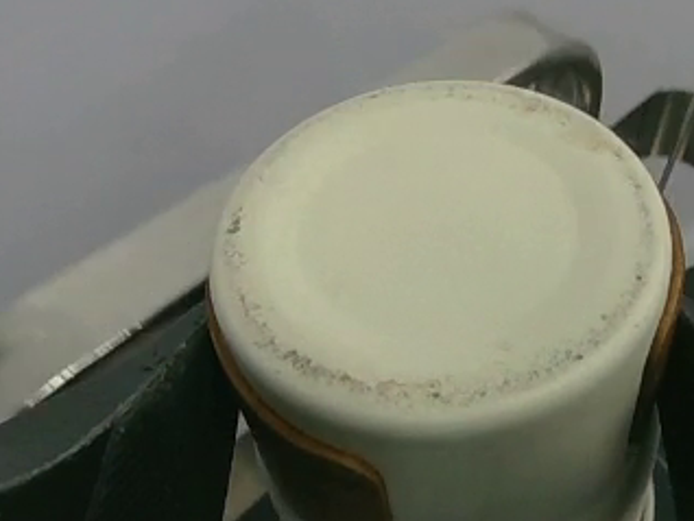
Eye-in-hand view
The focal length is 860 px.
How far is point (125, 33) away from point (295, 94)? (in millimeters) 87
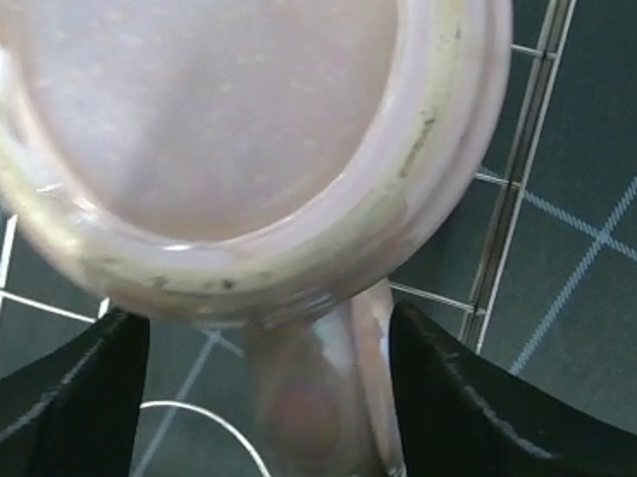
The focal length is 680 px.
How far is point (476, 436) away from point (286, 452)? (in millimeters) 64
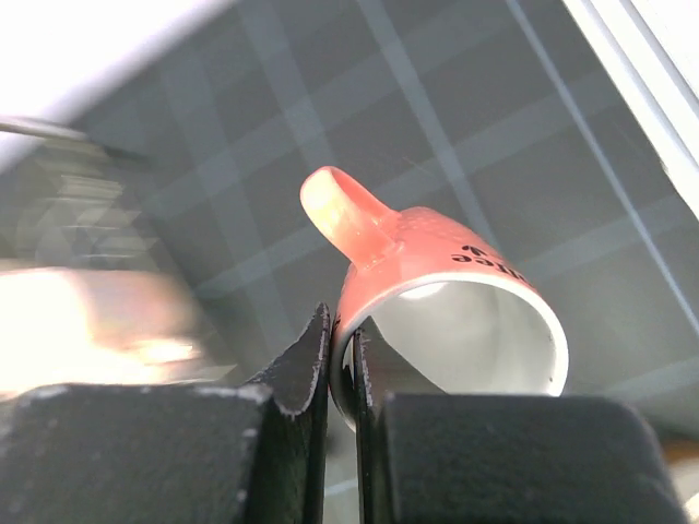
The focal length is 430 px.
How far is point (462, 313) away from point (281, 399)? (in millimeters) 111
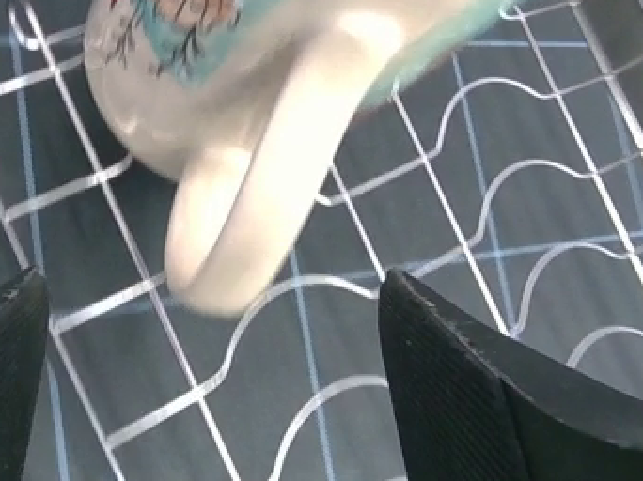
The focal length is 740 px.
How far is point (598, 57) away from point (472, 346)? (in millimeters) 356
